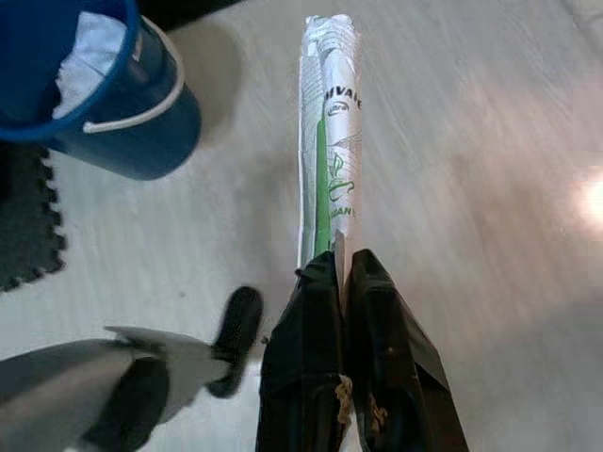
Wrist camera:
The flattened white wrapper at 326,140 — depth? A rough figure will do.
=> Approximately 12 cm.
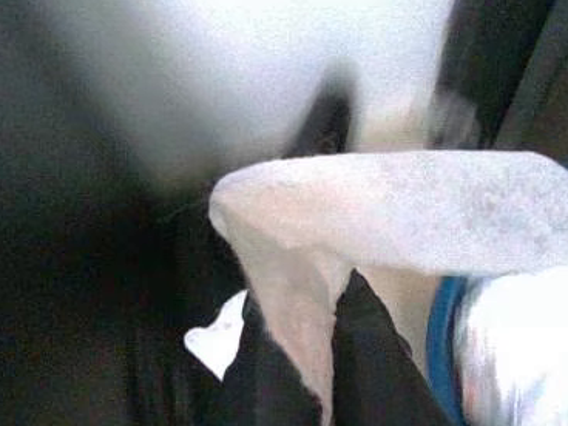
The surface at 249,42 — depth? A rough figure will do.
=> Approximately 66 cm.
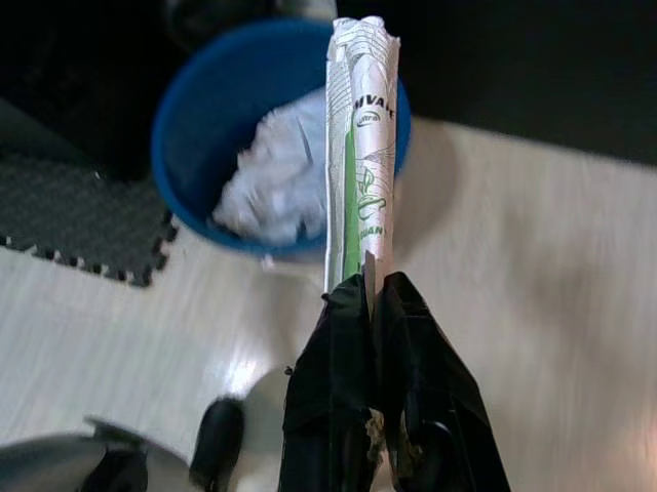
The surface at 458,368 — depth? A rough figure will do.
=> Approximately 7 cm.
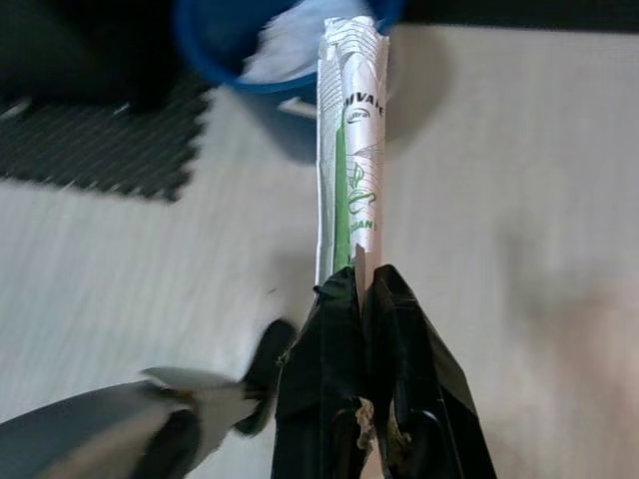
The long white-and-green printed wrapper at 351,150 — depth? A rough figure will do.
=> Approximately 12 cm.
